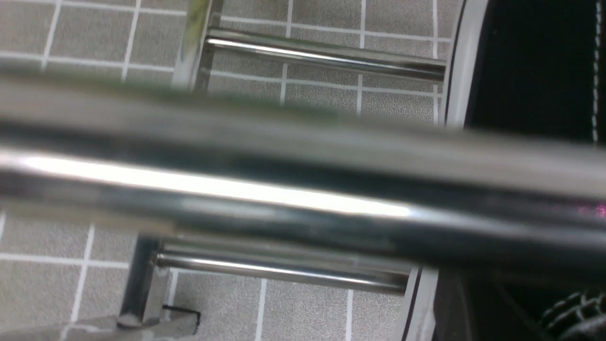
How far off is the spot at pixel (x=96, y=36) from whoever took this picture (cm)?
27
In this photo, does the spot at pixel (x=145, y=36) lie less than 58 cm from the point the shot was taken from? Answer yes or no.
Yes.
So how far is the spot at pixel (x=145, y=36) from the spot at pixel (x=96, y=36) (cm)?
3
